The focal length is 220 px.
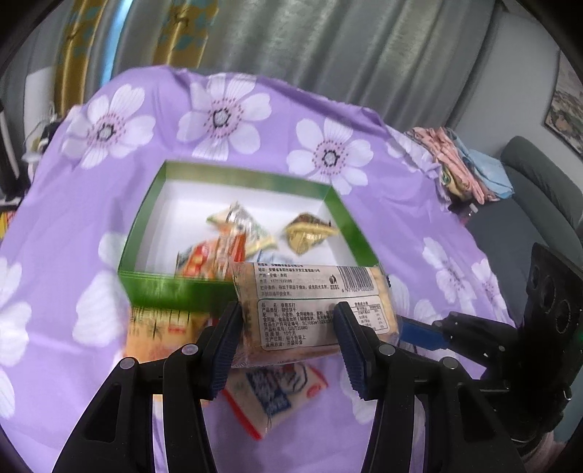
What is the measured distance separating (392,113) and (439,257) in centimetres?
91.1

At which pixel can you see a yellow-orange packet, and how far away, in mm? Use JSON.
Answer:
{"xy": [160, 335], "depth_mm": 158}

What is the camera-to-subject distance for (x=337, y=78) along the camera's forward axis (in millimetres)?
802

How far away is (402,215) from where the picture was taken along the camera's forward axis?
1.814 ft

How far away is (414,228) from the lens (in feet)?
1.750

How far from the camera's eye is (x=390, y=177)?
1.923ft

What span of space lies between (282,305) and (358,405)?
0.170 m

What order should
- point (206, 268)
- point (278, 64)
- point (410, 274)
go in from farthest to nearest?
point (278, 64), point (410, 274), point (206, 268)

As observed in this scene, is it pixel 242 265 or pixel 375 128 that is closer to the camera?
pixel 242 265

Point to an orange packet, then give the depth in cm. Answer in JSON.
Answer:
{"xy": [204, 260], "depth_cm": 20.4}

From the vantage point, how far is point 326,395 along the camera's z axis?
0.621 ft

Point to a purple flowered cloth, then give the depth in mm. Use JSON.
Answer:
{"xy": [328, 120], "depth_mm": 524}

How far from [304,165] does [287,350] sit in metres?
0.513

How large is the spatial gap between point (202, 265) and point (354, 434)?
0.749 ft

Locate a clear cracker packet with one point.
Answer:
[309,306]

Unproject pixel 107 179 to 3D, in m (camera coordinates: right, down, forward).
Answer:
(-0.321, -0.122, 0.285)

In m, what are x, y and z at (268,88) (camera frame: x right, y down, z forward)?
(-0.052, -0.395, 0.448)

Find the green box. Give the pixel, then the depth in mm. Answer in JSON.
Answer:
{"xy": [160, 287], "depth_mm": 160}

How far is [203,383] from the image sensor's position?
6.4 centimetres

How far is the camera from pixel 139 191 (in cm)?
29.8

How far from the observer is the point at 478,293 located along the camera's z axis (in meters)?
0.467

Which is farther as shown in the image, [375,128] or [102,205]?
[375,128]
